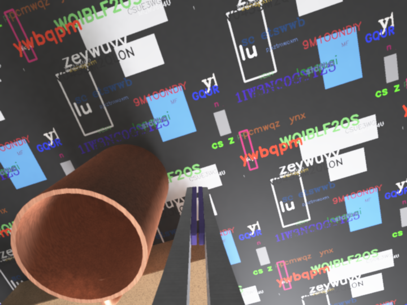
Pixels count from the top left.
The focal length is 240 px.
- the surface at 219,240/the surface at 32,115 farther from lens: surface at 32,115
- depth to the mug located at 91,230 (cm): 22
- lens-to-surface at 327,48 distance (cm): 22
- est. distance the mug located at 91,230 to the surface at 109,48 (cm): 17
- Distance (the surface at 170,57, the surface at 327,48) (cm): 14
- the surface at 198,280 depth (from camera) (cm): 23
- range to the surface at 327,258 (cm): 28
